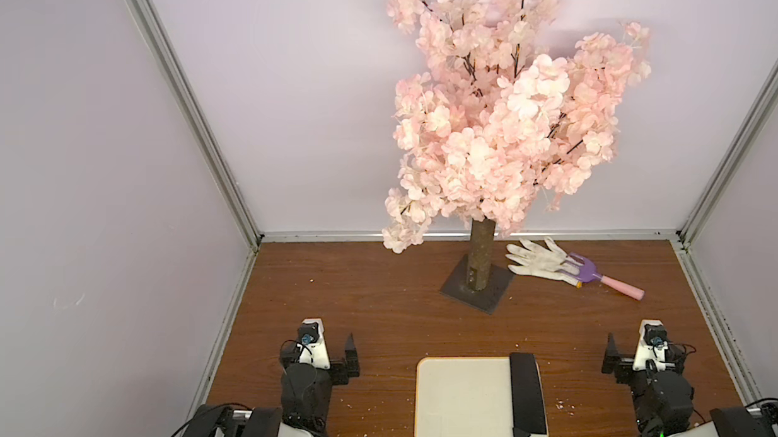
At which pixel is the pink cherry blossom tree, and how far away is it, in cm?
(491, 124), 61.7 cm
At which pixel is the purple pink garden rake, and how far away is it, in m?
(588, 272), 1.136 m
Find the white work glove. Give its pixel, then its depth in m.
(526, 256), 1.187 m
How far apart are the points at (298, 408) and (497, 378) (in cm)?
42.5
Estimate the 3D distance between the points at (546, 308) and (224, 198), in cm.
83.5
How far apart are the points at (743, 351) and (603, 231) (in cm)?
44.7
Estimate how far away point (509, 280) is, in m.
1.143
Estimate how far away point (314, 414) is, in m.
0.734
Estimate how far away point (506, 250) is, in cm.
119.5
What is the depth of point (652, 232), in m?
1.274
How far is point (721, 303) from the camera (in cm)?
114.4
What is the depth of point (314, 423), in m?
0.723
